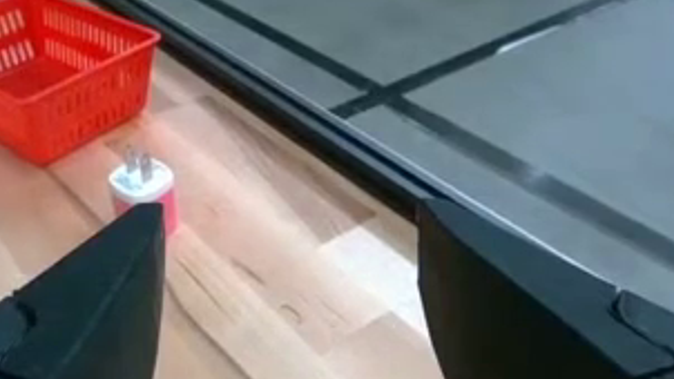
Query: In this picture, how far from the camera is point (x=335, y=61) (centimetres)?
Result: Approximately 232.4 centimetres.
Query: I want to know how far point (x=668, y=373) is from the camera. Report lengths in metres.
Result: Estimated at 0.064 metres.
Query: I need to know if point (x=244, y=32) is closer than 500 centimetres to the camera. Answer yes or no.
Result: Yes.
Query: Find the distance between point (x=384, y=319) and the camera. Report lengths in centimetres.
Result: That's 35.2 centimetres.
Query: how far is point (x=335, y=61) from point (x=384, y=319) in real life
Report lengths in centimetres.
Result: About 202.8 centimetres.
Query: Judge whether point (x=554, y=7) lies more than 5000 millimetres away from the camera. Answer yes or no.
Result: No.
